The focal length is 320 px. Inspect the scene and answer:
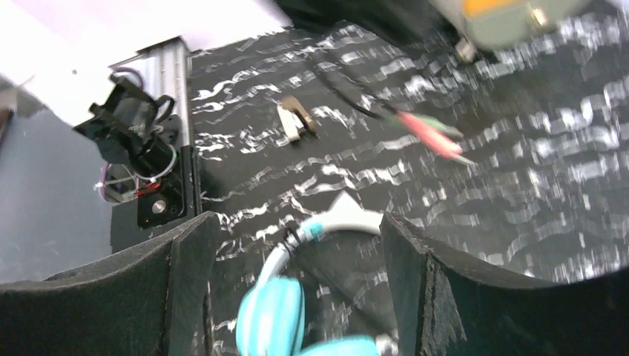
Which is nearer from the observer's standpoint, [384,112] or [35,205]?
[384,112]

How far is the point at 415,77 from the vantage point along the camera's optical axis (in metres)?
0.497

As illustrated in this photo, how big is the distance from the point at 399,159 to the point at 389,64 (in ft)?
0.611

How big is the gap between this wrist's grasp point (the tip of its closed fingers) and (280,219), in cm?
26.9

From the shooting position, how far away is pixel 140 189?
0.469m

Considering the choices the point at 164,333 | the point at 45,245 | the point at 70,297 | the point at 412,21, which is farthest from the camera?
the point at 45,245

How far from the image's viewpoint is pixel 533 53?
18.93 inches

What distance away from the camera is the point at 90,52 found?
62.8 cm

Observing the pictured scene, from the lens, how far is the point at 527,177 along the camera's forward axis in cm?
38.4

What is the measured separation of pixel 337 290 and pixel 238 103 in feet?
1.135

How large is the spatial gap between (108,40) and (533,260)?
78.3 cm

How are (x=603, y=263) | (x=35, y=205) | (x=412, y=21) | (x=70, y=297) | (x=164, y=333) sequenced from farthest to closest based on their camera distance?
(x=35, y=205), (x=603, y=263), (x=412, y=21), (x=164, y=333), (x=70, y=297)

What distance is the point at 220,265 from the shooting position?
0.396m

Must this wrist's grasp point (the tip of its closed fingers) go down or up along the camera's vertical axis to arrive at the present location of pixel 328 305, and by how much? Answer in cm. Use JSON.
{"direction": "down", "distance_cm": 11.8}

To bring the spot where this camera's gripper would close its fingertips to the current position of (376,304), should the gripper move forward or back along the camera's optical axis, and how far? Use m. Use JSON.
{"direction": "forward", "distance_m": 0.192}

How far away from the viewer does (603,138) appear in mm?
393

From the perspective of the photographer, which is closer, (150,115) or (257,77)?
(150,115)

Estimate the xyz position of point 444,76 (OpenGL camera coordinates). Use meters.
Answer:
(0.198, 0.161, -0.489)

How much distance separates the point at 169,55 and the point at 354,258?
0.557 metres

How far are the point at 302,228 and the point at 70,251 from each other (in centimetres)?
34.1

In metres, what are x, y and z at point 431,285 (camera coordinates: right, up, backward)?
(0.030, -0.027, -0.083)

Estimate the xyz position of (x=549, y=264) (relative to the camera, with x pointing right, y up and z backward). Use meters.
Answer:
(0.245, -0.087, -0.332)

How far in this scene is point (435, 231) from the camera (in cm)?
37.0

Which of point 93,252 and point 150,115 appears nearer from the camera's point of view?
point 150,115

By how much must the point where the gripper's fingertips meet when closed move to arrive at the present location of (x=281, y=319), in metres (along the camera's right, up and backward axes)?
(-0.021, -0.103, -0.130)

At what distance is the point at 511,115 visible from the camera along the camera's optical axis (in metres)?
0.432

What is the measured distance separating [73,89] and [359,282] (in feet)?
1.221
